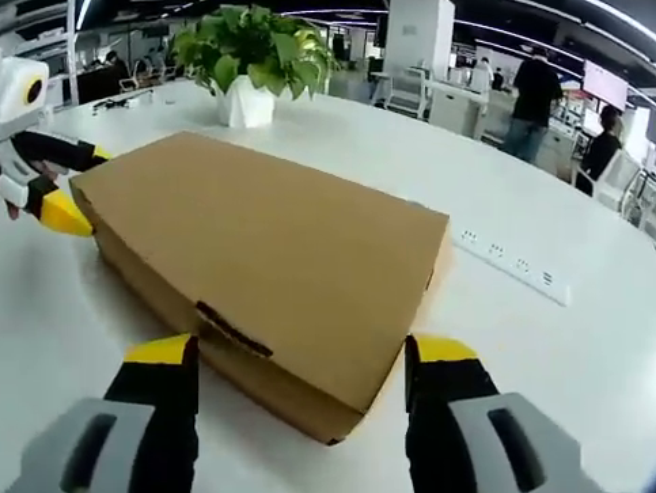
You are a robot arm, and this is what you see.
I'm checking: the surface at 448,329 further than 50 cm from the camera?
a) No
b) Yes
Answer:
a)
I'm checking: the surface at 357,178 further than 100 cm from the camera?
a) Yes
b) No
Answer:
b)
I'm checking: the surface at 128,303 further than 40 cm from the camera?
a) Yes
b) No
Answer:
b)
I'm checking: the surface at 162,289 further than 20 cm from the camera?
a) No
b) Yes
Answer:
a)
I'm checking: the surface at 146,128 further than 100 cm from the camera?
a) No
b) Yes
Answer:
a)
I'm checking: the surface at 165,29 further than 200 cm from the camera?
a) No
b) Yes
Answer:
b)
